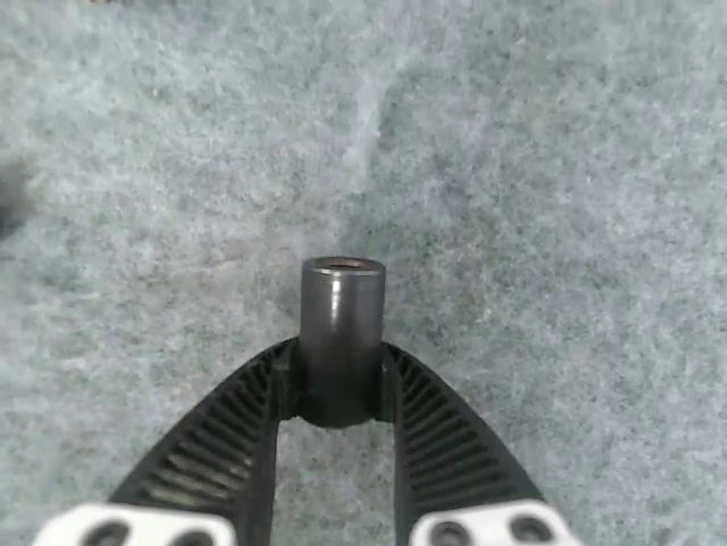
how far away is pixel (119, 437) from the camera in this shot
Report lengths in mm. approx. 129 mm
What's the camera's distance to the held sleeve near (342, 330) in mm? approx. 114 mm
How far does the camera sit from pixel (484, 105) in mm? approx. 136 mm
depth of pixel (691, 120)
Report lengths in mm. approx. 144 mm
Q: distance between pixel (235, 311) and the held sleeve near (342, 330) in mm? approx. 33 mm
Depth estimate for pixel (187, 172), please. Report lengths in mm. approx. 128 mm
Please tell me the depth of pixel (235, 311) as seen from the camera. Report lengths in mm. approx. 131 mm
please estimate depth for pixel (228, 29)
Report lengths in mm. approx. 128 mm
